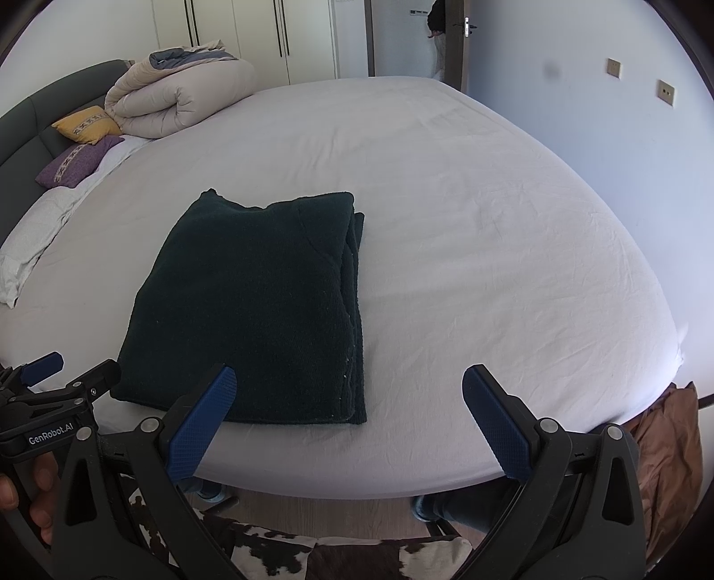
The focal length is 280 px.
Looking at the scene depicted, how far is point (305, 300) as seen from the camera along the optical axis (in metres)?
0.237

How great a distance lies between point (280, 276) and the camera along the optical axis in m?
0.257

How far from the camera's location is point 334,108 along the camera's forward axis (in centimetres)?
70.6

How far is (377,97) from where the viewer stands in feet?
2.501

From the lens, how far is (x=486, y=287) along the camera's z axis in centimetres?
26.1

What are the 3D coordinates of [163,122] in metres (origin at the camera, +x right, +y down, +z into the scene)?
(-0.874, -0.820, 0.880)

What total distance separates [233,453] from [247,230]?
0.242 m

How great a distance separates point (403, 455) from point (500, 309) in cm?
16.4

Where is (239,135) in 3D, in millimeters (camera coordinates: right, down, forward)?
(-308, -447, 626)

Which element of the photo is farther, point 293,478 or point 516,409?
point 293,478

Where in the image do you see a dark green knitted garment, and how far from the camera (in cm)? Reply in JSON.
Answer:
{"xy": [259, 307], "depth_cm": 23.5}

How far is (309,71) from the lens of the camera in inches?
71.12

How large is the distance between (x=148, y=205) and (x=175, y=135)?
2.285 ft

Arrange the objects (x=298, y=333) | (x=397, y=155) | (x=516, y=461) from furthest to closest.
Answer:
1. (x=397, y=155)
2. (x=298, y=333)
3. (x=516, y=461)

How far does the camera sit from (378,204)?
1.147 ft

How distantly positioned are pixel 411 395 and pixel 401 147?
0.441 meters

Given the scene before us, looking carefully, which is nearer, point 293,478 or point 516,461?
point 516,461

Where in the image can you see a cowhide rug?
[357,557]

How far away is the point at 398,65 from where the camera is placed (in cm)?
222.3

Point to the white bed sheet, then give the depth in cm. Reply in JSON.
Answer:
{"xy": [491, 249], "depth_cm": 29.3}
